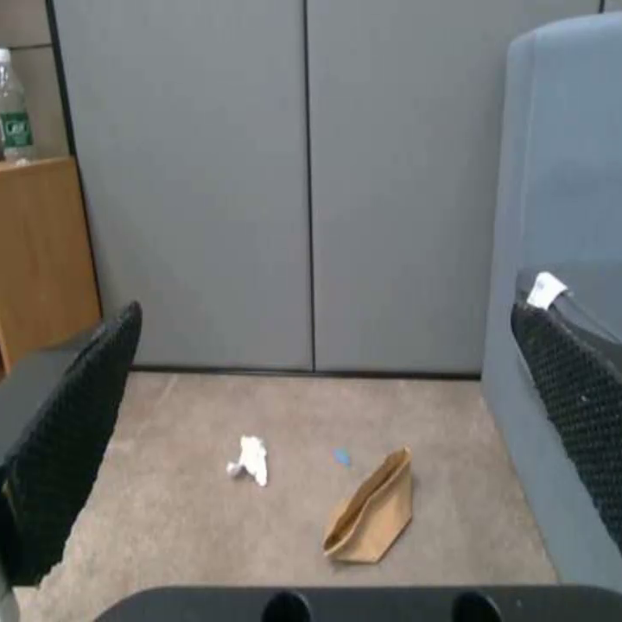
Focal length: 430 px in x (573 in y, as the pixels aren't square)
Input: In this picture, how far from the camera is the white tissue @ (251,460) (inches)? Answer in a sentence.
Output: Along the camera's viewing axis, the white tissue @ (251,460) is 33.4 inches out.
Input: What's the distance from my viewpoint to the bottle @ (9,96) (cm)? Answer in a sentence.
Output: The distance from the camera to the bottle @ (9,96) is 88.5 centimeters.
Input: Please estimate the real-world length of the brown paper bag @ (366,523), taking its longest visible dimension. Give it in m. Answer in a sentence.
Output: Taking its longest dimension, the brown paper bag @ (366,523) measures about 0.205 meters.
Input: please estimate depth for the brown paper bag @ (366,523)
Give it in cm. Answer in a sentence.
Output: The range from the camera to the brown paper bag @ (366,523) is 70.0 centimeters.
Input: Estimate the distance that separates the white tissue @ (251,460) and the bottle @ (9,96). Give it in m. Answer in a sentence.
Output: As the crow flies, the white tissue @ (251,460) to the bottle @ (9,96) is 0.765 meters.
